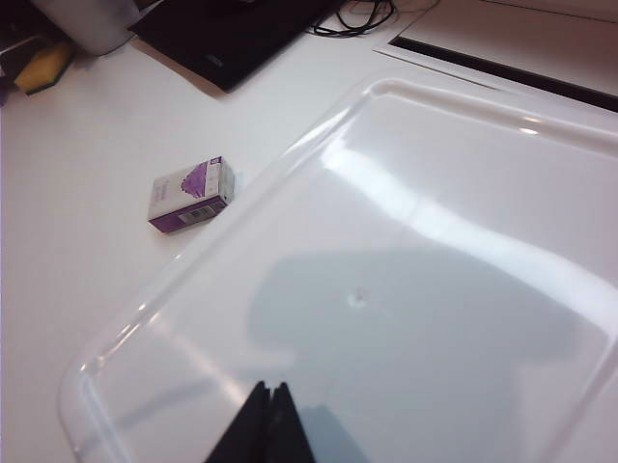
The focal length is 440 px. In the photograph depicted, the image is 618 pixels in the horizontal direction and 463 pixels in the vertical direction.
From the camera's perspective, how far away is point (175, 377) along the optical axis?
305mm

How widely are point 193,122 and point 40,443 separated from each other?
0.357 metres

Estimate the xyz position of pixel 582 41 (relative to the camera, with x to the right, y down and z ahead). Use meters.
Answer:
(0.226, -0.158, 0.370)

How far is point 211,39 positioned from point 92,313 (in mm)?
397

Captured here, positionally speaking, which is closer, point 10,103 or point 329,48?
point 329,48

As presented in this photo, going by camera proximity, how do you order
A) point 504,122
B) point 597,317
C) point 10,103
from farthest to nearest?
1. point 10,103
2. point 504,122
3. point 597,317

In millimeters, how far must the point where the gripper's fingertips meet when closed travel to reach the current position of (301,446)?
19

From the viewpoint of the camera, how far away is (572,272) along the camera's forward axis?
0.841 ft

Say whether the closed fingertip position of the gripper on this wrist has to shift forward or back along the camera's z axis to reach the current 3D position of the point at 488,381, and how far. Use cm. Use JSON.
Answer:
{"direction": "forward", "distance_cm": 14.2}

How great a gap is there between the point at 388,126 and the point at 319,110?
0.322ft

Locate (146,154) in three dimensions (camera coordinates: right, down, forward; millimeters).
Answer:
(-201, -90, 525)

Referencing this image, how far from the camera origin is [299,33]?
0.561 metres

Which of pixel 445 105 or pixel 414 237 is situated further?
pixel 445 105

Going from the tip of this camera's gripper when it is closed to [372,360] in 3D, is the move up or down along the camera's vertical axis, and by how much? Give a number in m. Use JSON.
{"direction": "down", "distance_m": 0.041}

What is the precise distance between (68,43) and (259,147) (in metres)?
0.624

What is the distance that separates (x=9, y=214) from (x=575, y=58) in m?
0.647

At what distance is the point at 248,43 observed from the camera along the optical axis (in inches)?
21.69

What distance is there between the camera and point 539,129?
326mm

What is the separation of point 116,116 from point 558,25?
21.45 inches

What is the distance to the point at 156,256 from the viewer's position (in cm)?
40.7

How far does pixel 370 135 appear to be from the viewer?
0.382 meters

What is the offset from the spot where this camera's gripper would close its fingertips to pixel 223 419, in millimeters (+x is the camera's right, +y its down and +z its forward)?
(-48, 80, 178)

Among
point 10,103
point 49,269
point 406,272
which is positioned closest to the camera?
point 406,272

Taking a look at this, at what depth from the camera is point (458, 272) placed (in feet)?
0.912

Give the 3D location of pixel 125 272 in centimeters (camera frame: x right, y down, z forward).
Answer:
(-17.6, 3.9, 41.0)

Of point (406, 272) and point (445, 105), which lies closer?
point (406, 272)

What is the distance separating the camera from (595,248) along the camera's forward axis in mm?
260
